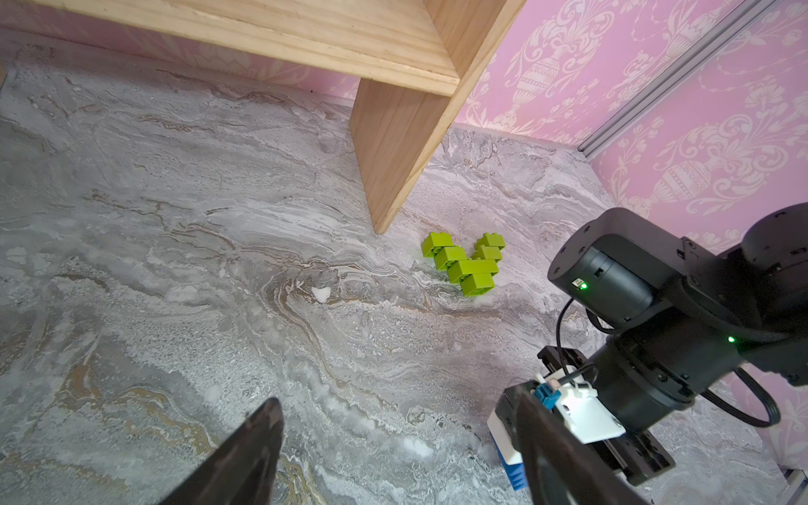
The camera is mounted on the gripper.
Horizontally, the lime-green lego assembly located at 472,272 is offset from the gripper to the right.
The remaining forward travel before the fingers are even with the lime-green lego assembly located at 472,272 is 10.3 inches.
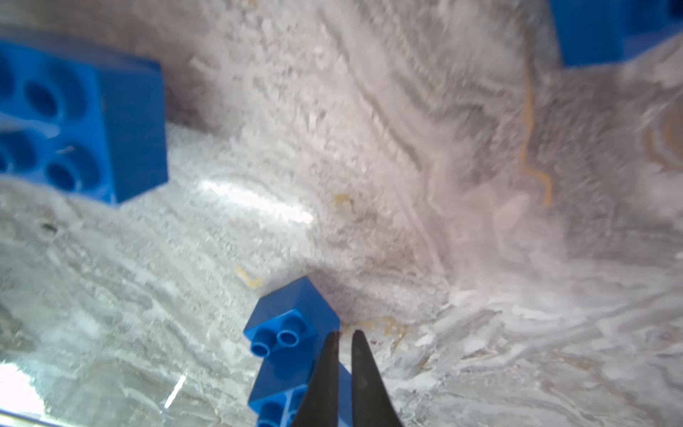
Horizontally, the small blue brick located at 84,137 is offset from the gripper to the left.
